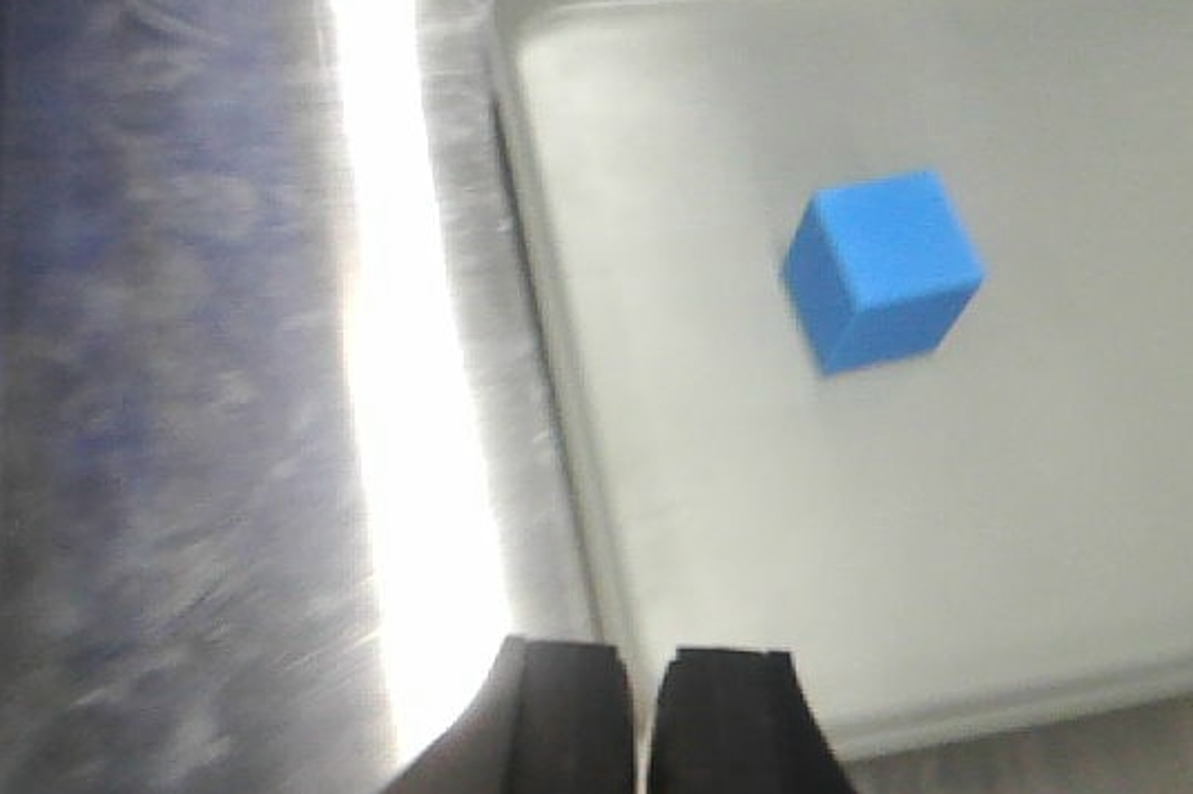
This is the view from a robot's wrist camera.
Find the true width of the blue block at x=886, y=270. 4.8cm
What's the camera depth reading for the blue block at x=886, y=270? 26.8cm
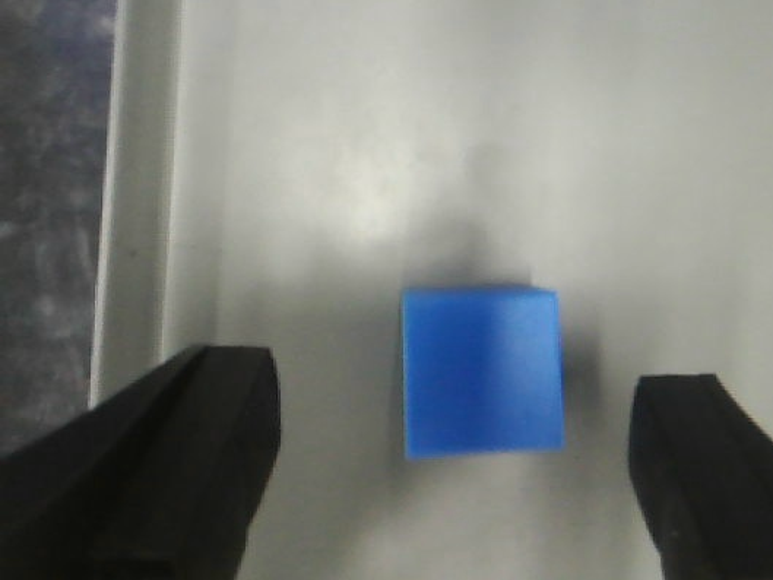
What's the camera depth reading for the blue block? 15.5cm
